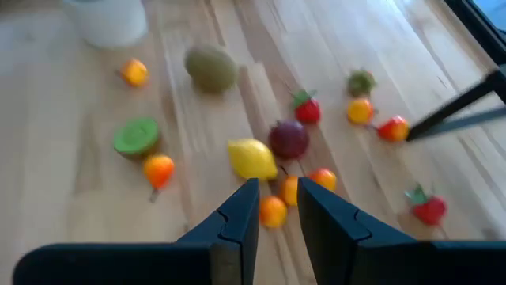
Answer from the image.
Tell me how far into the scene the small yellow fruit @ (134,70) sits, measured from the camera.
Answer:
approximately 32.6 centimetres
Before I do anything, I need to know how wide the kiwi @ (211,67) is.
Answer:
approximately 5.4 centimetres
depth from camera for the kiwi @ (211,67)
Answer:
approximately 31.5 centimetres
